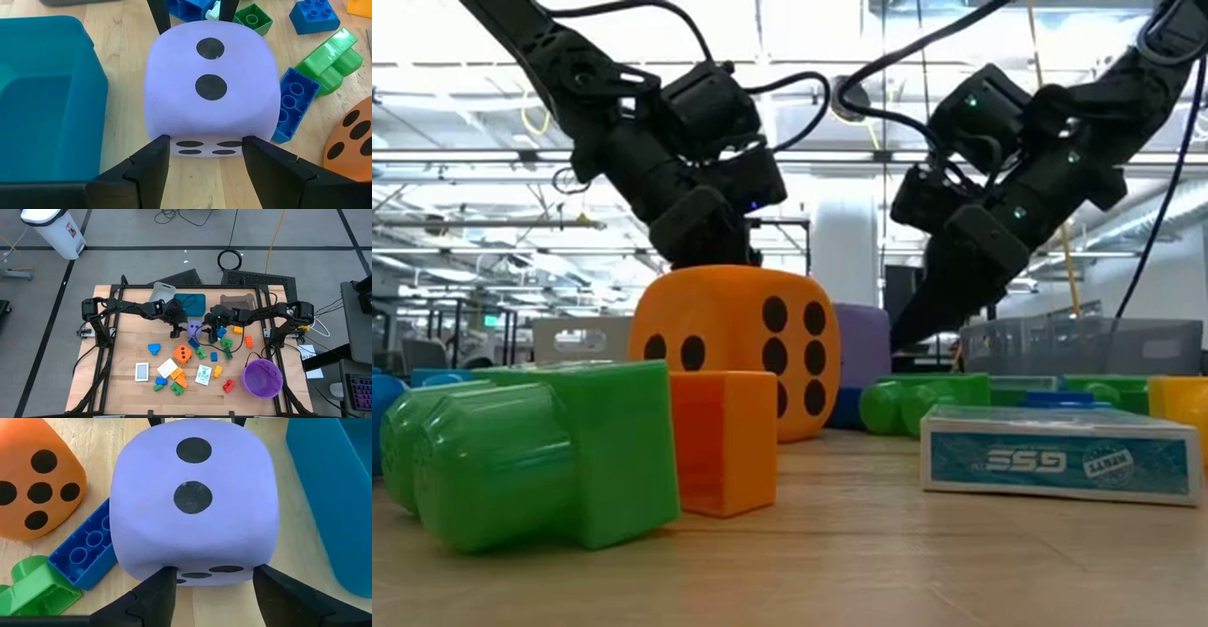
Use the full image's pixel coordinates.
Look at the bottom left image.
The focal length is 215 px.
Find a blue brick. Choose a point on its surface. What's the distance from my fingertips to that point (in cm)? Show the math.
Where the fingertips would meet: at (213, 571), depth ≈ 10.9 cm
Blue brick: at (86, 549), depth ≈ 15.6 cm
Forward = object depth − fingertip depth = 15.6 − 10.9 = 4.7 cm
Right of the fingertips ≈ -8.8 cm
Down from the fingertips ≈ -0.8 cm
Total distance = √(forward² + right² + down²) = √(4.7² + (-8.8)² + (-0.8)²) = 10.0 cm
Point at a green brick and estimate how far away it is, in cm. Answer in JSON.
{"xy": [33, 589], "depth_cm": 13.4}
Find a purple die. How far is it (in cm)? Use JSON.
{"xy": [192, 500], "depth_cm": 9.4}
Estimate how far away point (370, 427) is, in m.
0.21
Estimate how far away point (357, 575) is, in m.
0.13
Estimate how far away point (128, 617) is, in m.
0.06
